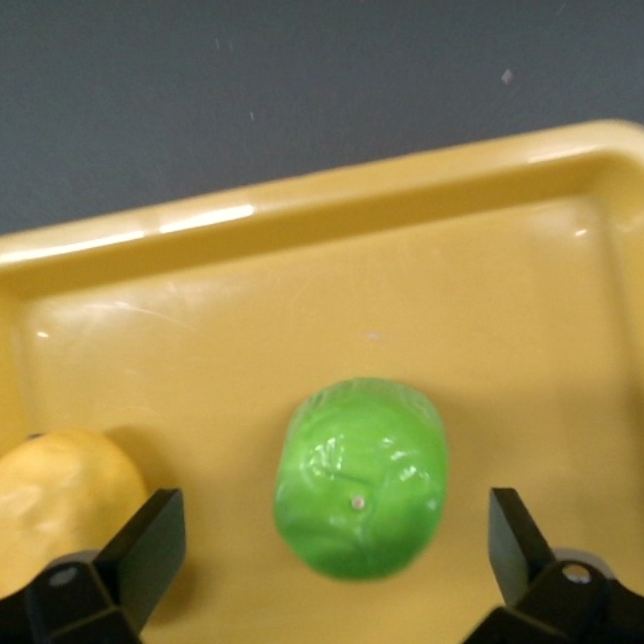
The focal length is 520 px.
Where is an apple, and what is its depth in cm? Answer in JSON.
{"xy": [360, 478], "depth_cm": 16.7}
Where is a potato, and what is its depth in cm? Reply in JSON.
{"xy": [55, 503], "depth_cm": 18.5}
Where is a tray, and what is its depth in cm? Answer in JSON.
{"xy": [531, 269], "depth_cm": 23.9}
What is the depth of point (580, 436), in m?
0.24
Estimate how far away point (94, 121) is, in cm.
24.4
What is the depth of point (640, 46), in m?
0.24
